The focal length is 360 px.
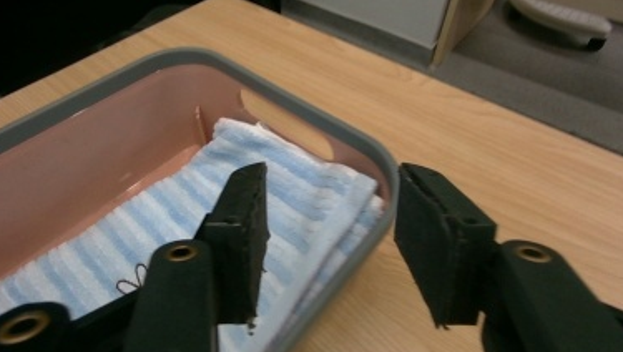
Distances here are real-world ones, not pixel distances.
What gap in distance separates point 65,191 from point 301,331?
0.660 ft

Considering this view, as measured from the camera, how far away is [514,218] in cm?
26.5

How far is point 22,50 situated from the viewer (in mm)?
1106

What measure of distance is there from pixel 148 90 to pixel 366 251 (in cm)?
18.7

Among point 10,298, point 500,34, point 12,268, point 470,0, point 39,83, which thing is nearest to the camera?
point 10,298

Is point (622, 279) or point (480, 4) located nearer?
point (622, 279)

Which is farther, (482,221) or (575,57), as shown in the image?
(575,57)

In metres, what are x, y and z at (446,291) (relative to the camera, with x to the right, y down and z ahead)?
(0.027, 0.024, 0.075)

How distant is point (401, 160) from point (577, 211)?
131 mm

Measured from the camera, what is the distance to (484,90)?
1289 mm

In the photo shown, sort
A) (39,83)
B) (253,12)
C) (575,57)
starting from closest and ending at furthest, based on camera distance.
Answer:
1. (39,83)
2. (253,12)
3. (575,57)

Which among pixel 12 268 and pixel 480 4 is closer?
pixel 12 268

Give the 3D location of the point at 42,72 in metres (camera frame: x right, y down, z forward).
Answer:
(-0.917, -0.354, 1.190)

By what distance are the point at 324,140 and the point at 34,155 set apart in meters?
0.174

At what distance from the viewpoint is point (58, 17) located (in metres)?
1.133

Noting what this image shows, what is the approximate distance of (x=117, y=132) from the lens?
242mm

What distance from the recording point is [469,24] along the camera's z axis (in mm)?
1460

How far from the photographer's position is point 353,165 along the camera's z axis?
0.200 meters

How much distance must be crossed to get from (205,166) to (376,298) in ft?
0.475

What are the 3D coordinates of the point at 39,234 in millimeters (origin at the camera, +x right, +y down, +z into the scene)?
(-181, 39, 234)

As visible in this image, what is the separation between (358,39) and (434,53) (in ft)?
0.978

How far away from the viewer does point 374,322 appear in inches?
8.54

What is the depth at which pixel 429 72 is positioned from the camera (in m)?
1.351
